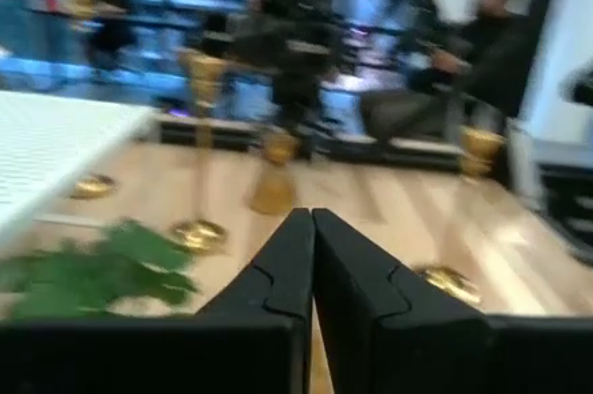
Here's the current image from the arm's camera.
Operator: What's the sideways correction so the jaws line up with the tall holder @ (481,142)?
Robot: 6.7 in right.
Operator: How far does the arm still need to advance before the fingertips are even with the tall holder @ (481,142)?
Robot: About 10.4 in.
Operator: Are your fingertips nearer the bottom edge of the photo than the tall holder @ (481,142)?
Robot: Yes.
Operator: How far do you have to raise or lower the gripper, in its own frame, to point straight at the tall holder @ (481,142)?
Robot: 2.5 in down.
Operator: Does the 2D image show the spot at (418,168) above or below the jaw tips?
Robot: Above.
